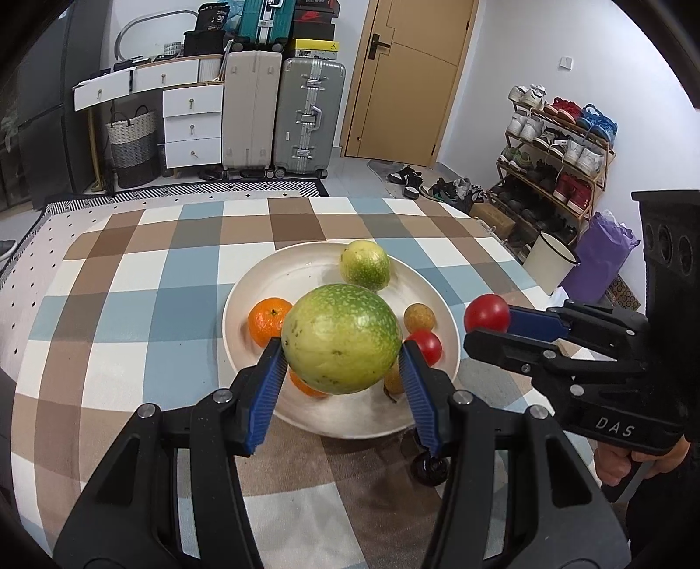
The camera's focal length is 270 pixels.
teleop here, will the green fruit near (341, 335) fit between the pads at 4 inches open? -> Yes
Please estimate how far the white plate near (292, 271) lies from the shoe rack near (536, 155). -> 75.4 inches
